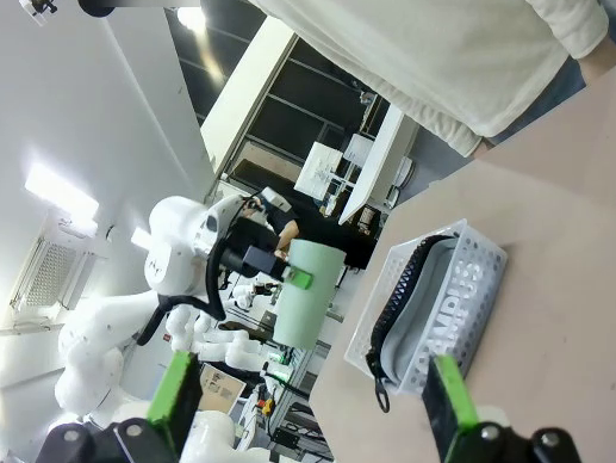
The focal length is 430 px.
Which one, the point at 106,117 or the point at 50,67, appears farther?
the point at 106,117

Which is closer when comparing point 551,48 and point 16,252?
point 551,48

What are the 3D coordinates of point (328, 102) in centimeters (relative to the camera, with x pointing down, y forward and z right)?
(-155.6, 508.6, 25.7)

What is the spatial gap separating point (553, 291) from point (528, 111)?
14.16 inches

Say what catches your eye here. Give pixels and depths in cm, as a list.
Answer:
- basket (429, 327): 46.2 cm

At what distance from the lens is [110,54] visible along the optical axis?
294.0 cm

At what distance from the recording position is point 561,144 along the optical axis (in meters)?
0.477

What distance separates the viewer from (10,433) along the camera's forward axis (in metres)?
3.334

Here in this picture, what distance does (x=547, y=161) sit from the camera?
19.92 inches

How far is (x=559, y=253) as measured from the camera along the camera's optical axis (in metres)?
0.409

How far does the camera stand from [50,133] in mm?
2690

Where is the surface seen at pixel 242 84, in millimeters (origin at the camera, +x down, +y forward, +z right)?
(-1833, 5156, -798)

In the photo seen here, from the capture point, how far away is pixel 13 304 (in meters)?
2.905

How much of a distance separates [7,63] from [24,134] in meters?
0.557

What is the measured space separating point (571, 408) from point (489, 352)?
193 mm

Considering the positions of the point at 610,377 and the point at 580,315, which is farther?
the point at 580,315

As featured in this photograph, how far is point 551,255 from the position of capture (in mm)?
425

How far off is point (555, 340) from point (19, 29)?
112.46 inches
